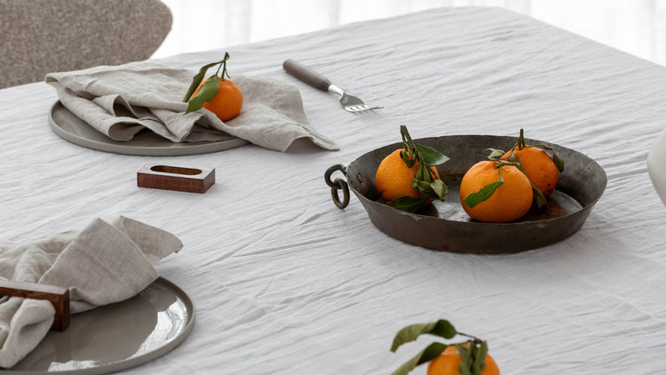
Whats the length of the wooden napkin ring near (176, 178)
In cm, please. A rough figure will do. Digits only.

8

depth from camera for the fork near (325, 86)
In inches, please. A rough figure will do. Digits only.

61

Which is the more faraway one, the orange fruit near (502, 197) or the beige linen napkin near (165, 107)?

beige linen napkin

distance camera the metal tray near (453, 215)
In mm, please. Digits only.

1166

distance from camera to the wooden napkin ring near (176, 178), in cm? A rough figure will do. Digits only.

125

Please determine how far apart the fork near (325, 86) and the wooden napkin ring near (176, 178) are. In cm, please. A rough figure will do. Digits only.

35

